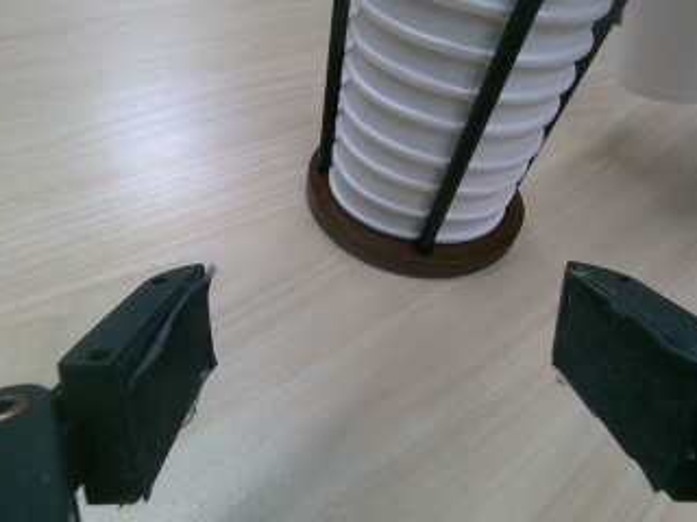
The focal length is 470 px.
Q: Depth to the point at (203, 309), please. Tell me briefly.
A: The point at (203, 309) has a depth from the camera of 0.092 metres.
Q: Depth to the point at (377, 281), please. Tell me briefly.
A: The point at (377, 281) has a depth from the camera of 0.200 metres.
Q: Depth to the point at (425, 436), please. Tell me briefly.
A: The point at (425, 436) has a depth from the camera of 0.158 metres.
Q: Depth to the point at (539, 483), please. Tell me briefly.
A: The point at (539, 483) has a depth from the camera of 0.152 metres.
